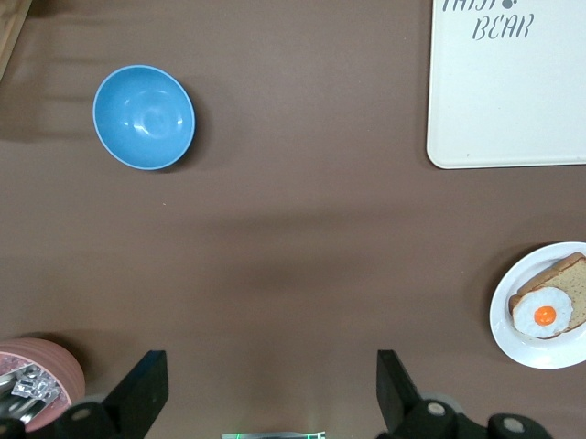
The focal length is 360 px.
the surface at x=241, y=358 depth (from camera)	0.611 meters
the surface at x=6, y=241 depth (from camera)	0.559 meters
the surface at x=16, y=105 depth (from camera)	0.512 meters
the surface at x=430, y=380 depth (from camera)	0.624 meters
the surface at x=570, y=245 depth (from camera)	0.539 meters
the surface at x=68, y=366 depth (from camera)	0.553 meters
